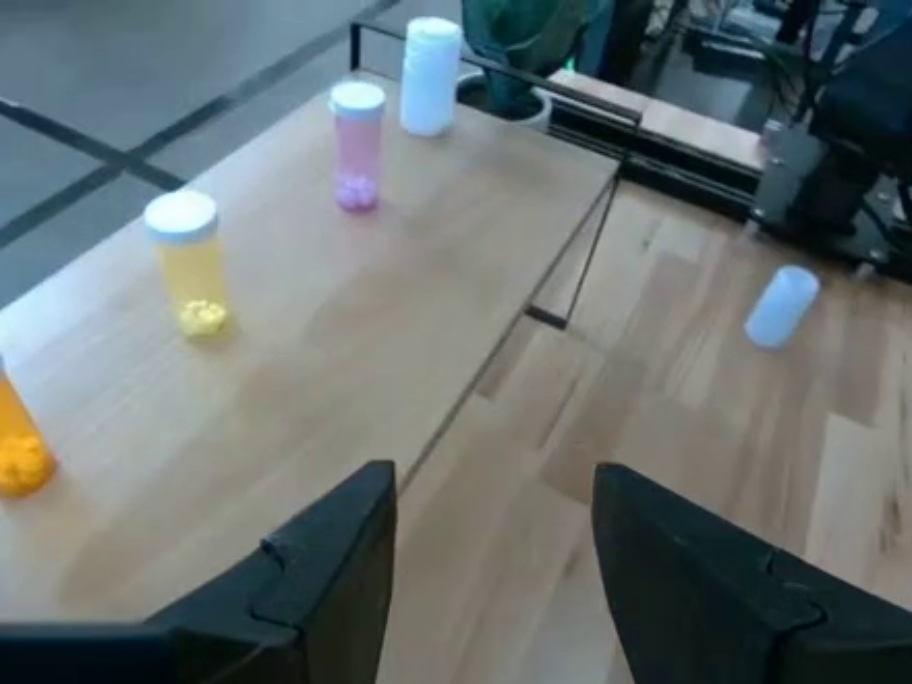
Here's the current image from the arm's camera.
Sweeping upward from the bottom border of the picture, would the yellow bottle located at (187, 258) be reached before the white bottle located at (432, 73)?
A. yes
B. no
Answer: A
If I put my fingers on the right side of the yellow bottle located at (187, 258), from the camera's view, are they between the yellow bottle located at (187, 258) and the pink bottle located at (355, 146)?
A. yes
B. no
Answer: A
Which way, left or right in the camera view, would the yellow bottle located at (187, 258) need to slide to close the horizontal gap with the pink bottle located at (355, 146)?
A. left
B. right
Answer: B
